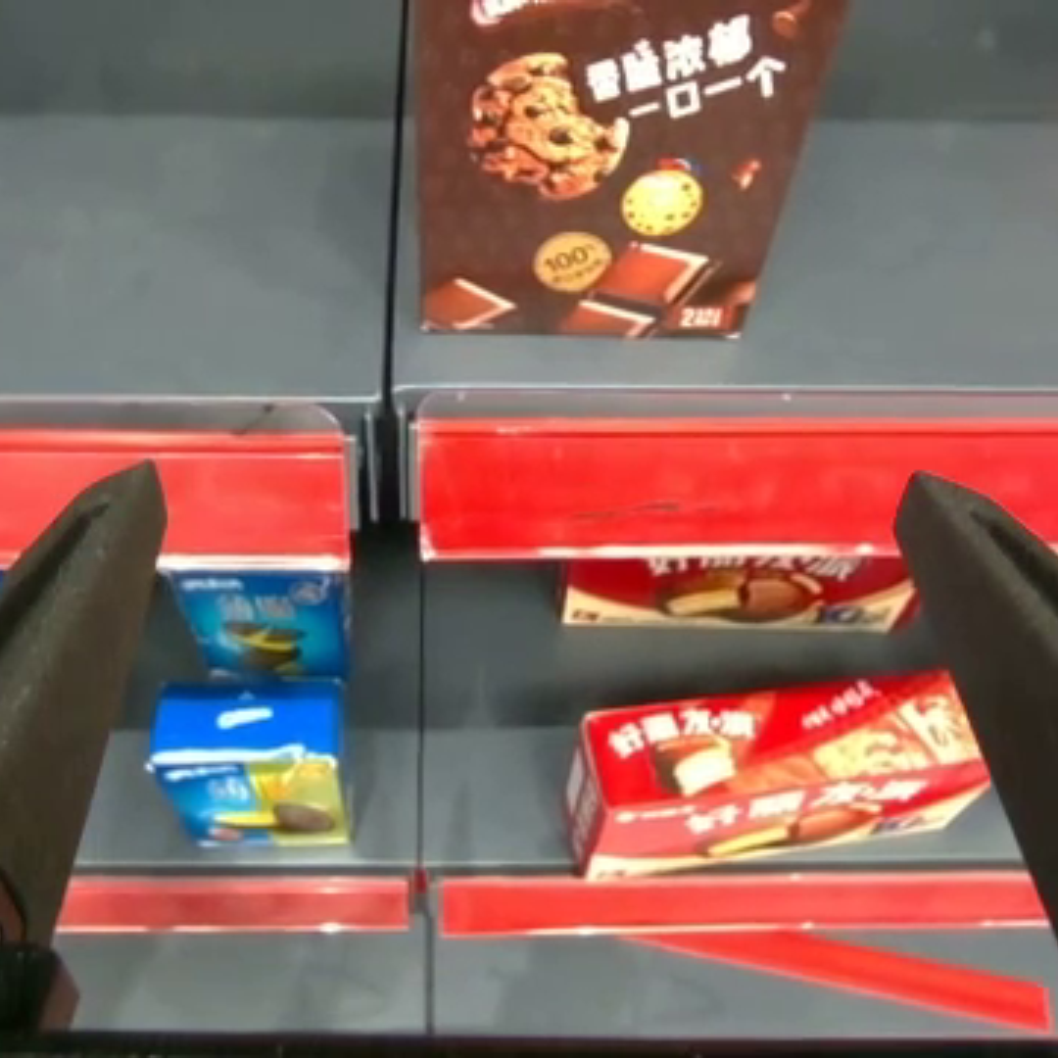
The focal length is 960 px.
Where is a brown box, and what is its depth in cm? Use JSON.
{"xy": [612, 113], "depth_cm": 22.0}
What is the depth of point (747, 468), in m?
0.27
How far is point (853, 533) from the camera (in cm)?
27.6
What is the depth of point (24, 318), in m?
0.28
